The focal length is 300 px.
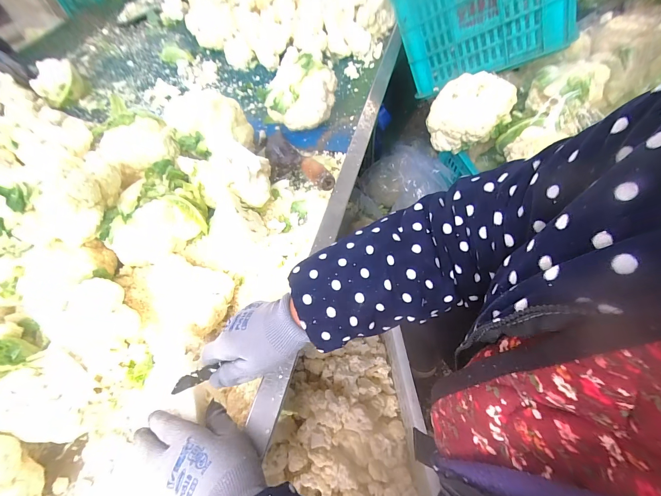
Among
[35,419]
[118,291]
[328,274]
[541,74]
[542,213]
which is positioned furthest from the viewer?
[541,74]

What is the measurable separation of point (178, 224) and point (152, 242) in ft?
0.142

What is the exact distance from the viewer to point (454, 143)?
694mm

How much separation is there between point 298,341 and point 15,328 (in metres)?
0.429

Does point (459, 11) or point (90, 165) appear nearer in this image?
point (90, 165)

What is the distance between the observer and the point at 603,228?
14.7 centimetres

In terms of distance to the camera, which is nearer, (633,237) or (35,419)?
(633,237)

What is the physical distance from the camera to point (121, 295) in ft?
1.414

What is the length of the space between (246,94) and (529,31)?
2.163 feet

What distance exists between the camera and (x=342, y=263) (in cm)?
29.0

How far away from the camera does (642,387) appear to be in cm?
12.2

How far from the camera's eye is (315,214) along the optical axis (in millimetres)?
535

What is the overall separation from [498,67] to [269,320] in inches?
30.35

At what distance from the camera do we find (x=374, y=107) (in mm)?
627

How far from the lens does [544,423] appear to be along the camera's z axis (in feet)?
0.525

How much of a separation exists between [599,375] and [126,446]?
0.488 meters

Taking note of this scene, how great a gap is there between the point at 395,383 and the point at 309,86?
1.980 feet

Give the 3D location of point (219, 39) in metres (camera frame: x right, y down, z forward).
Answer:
(-0.331, -0.625, 0.890)

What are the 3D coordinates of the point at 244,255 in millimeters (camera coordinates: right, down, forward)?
(-132, 11, 457)

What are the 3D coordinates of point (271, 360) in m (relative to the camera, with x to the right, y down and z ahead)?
(-0.057, 0.109, 0.289)

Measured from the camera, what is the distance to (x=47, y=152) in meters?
0.609

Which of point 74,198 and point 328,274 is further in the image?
point 74,198

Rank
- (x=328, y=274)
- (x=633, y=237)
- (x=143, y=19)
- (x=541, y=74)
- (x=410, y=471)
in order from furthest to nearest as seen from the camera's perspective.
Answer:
(x=143, y=19), (x=541, y=74), (x=410, y=471), (x=328, y=274), (x=633, y=237)
